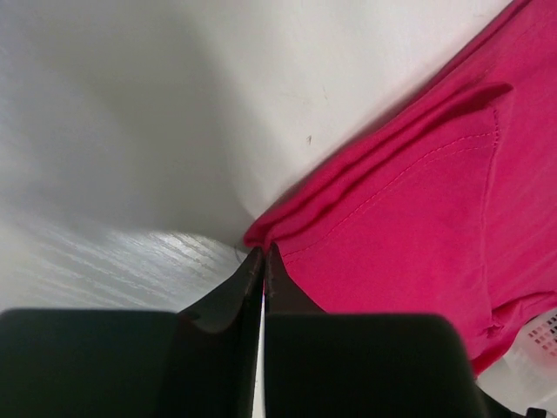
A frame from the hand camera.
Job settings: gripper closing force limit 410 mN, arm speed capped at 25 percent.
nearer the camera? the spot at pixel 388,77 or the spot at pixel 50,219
the spot at pixel 50,219
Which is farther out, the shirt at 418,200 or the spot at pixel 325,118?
the shirt at 418,200
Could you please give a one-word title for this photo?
Fabric
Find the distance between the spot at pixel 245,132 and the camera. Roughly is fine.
about 11cm
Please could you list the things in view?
A pinkish-red stitched cloth, a dark two-fingered gripper, a pale surface and part of a white object with holes are in view.
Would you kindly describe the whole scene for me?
A dark gripper is at the bottom of the view, with its tips at the corner of a piece of bright pinkish-red cloth. The cloth has visible stitching and folds, and it lies on a pale, smooth surface with a soft shadow to the left. Part of a white object with small holes shows at the right edge.
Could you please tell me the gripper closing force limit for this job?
410 mN
